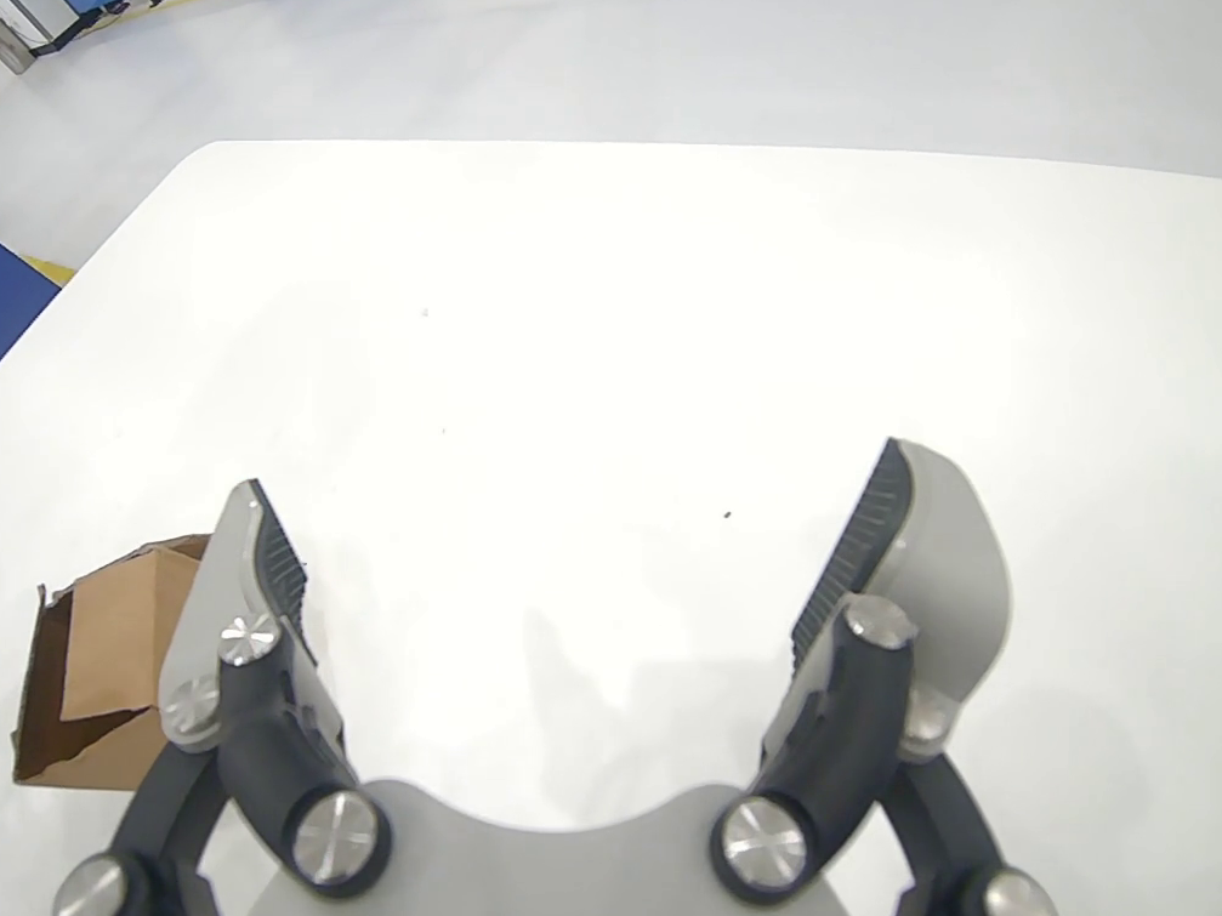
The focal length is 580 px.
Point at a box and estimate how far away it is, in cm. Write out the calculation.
Pixel: (69, 681)
Endpoints: (76, 788), (125, 556)
Size in pixels = √((125 − 76)² + (788 − 556)²) = 237 px
Physical size ≈ 10.5 cm
Distance = focal length × physical size ÷ size in pixels = 580 × 10.5 ÷ 237 = 25.7 cm
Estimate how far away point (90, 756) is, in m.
0.236
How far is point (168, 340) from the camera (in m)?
0.510
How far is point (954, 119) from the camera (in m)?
1.220
